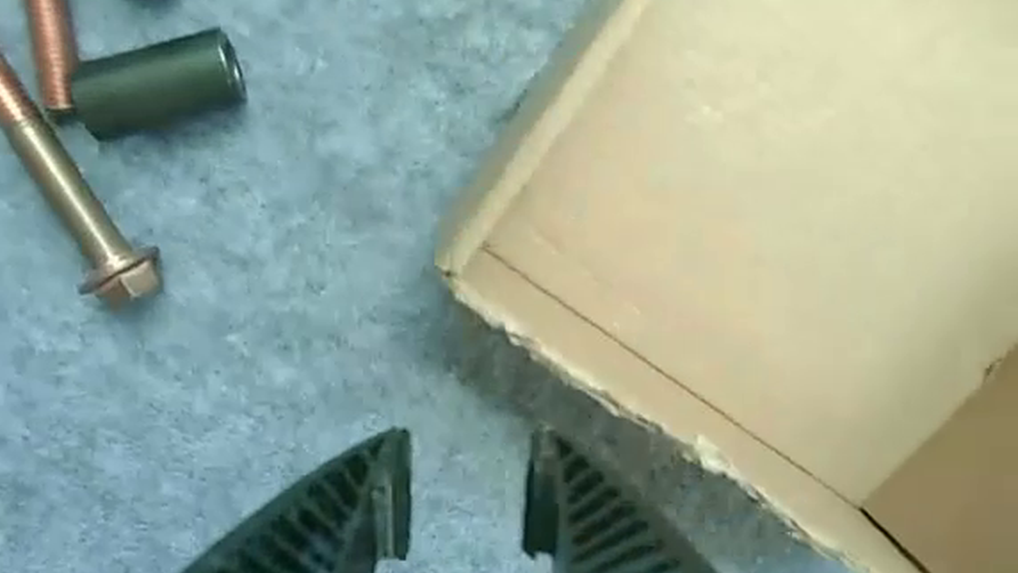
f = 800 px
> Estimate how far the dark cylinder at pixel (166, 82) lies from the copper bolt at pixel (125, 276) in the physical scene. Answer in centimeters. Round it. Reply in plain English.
Around 5 centimeters, point to point.
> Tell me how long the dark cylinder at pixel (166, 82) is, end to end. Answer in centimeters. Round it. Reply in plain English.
Looks like 4 centimeters.
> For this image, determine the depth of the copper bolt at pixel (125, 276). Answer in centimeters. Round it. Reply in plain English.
The camera is 19 centimeters from the copper bolt at pixel (125, 276).
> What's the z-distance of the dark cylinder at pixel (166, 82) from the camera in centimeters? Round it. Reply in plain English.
Depth: 18 centimeters.
